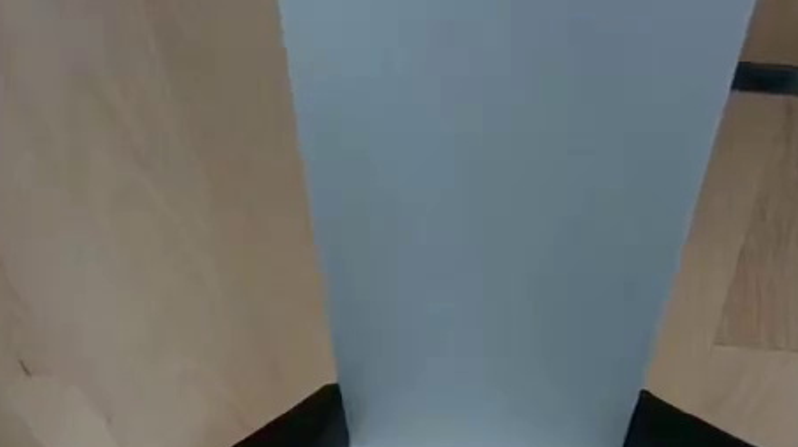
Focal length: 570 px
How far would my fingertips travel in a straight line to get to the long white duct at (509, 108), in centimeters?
Around 6.2 cm to the long white duct at (509, 108).
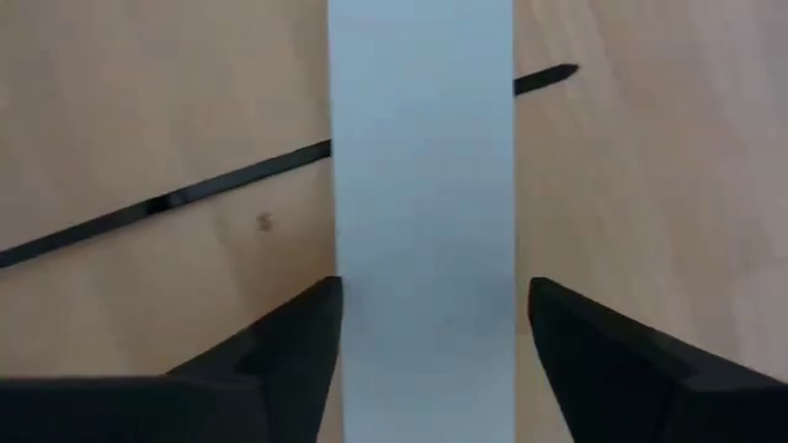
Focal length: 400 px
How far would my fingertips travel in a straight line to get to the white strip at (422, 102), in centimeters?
Around 5.4 cm to the white strip at (422, 102).
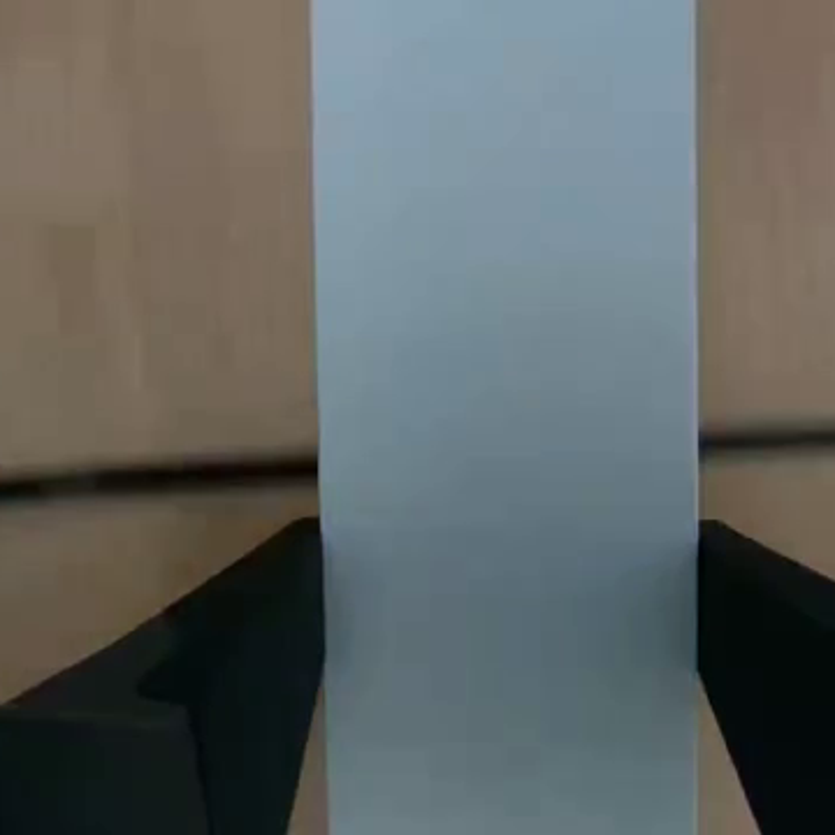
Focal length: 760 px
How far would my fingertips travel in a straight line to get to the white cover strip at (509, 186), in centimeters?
Around 5.0 cm to the white cover strip at (509, 186).
